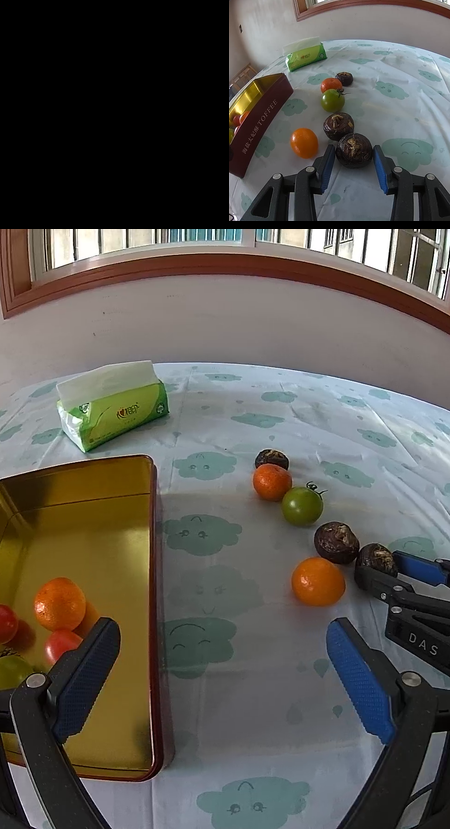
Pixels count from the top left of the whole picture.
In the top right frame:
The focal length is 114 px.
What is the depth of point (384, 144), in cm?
13.5
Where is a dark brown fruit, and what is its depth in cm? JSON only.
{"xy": [354, 152], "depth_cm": 10.7}
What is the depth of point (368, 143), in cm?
11.7
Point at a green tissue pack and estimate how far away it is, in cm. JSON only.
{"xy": [305, 56], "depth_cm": 29.8}
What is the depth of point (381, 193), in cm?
9.9
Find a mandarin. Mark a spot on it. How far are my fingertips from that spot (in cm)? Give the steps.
Where the fingertips would meet: pixel (354, 149), depth ≈ 12.9 cm
Mandarin: pixel (330, 84), depth ≈ 18.2 cm
Forward = object depth − fingertip depth = 18.2 − 12.9 = 5.3 cm
Right of the fingertips ≈ -3.9 cm
Down from the fingertips ≈ -9.2 cm
Distance = √(forward² + right² + down²) = √(5.3² + (-3.9)² + (-9.2)²) = 11.3 cm
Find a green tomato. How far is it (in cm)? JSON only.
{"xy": [332, 100], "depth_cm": 15.5}
